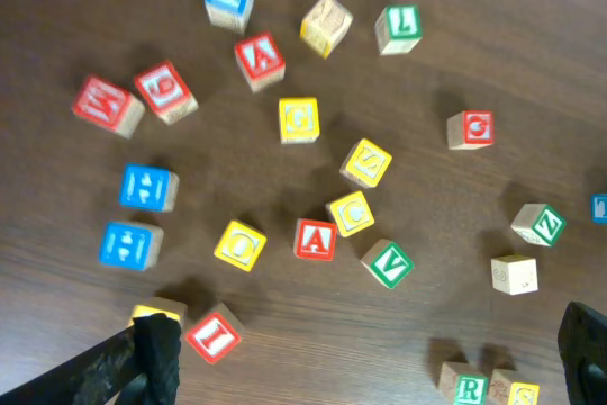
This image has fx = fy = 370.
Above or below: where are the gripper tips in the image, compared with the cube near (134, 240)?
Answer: Below.
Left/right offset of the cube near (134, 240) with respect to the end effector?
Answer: Left by 6.5 inches.
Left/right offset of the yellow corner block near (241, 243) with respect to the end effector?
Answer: Left by 3.6 inches.
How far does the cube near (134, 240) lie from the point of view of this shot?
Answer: Approx. 10.5 inches.
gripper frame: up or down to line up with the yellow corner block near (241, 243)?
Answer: Down.
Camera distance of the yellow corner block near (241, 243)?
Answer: Approx. 11.2 inches.
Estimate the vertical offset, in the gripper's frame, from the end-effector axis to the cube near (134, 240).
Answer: Down by 2.7 inches.
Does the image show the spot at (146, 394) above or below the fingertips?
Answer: Below.
